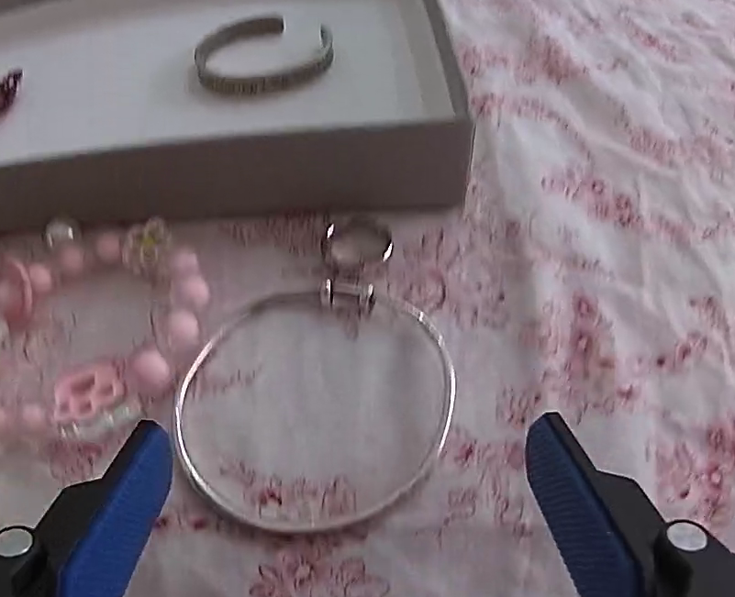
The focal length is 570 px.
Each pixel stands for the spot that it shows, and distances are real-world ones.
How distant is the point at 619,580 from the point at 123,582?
7.8 centimetres

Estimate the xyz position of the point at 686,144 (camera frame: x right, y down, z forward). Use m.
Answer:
(0.134, -0.063, 0.204)

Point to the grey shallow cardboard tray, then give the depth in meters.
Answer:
(132, 193), 0.168 meters

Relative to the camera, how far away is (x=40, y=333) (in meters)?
0.155

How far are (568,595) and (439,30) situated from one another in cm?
19.7

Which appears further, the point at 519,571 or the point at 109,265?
the point at 109,265

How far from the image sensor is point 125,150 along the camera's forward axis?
6.05 inches

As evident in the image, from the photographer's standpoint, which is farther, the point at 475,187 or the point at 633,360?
the point at 475,187

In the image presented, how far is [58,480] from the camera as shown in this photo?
12.6 cm

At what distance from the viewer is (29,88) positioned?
251 millimetres

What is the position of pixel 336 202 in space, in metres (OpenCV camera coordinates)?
(-0.010, -0.030, 0.176)

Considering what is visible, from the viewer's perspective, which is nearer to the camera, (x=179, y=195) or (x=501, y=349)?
(x=501, y=349)

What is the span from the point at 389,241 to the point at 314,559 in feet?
0.307

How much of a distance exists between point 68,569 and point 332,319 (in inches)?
4.02

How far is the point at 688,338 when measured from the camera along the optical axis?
0.147 meters

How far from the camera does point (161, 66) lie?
25.0cm

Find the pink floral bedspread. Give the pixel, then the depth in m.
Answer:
(672, 230), 0.173 m

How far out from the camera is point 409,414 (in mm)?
138

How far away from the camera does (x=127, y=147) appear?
15.3 cm
